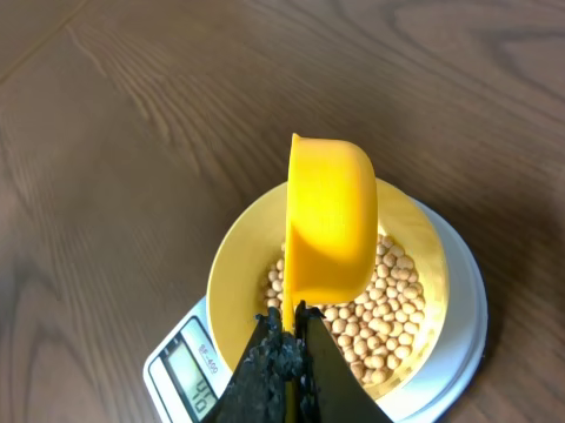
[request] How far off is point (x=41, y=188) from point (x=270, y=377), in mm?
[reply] About 509mm.
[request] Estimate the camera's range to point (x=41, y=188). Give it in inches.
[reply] About 19in.
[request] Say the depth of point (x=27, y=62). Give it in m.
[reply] About 0.70m.
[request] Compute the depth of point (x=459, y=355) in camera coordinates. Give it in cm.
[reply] About 19cm.
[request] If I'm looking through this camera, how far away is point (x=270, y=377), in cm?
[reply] About 7cm.
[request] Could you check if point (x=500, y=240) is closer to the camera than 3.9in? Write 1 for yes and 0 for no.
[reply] 0
